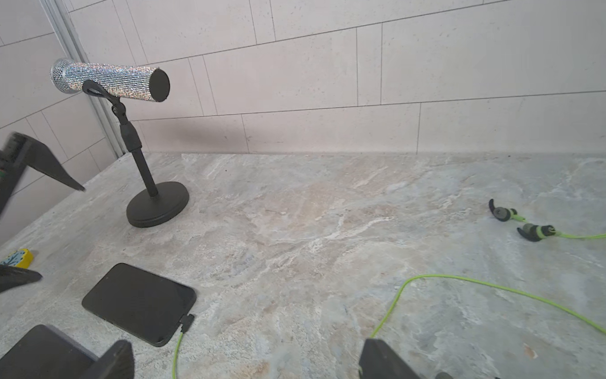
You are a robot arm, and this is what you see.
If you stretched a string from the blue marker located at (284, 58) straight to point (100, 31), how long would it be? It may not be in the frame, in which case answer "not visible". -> not visible
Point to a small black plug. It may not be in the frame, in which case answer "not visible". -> (186, 321)
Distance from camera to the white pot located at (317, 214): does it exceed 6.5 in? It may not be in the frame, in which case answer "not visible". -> not visible
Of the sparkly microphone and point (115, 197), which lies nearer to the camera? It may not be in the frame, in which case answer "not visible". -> The sparkly microphone.
